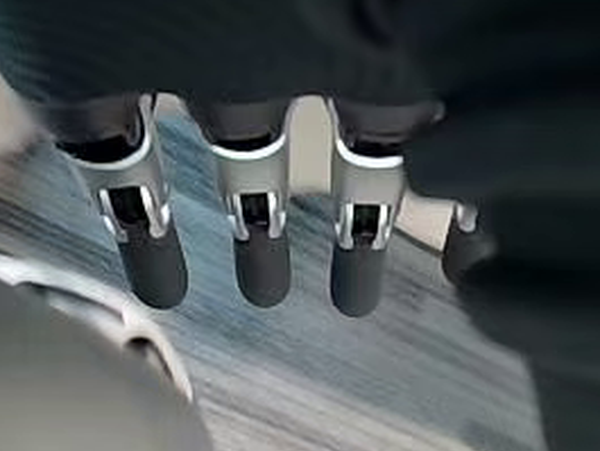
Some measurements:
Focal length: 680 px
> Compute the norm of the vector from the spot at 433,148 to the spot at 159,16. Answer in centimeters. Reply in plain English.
Looks like 4 cm.
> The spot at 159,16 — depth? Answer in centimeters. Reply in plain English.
It's 8 cm away.
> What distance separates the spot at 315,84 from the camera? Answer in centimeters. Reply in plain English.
About 9 cm.
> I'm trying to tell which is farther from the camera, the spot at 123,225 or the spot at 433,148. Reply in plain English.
The spot at 123,225.
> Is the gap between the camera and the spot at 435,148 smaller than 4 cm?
no
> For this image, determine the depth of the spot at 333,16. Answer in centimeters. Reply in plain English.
Roughly 7 cm from the viewpoint.
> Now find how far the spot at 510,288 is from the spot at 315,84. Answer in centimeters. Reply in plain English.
Close to 4 cm.
